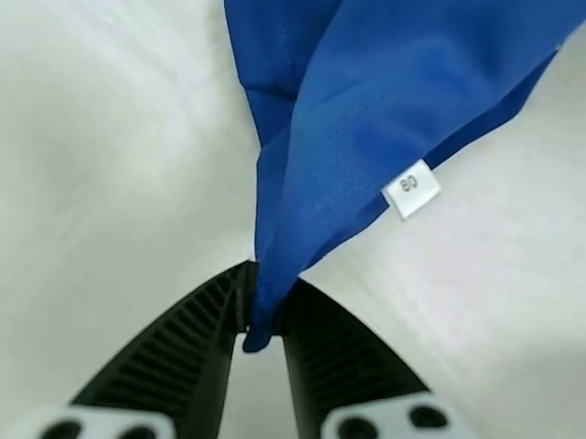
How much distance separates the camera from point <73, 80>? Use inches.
7.2
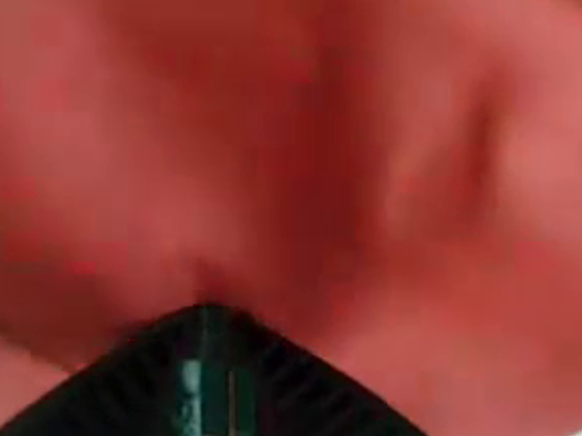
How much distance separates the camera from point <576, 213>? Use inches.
4.4
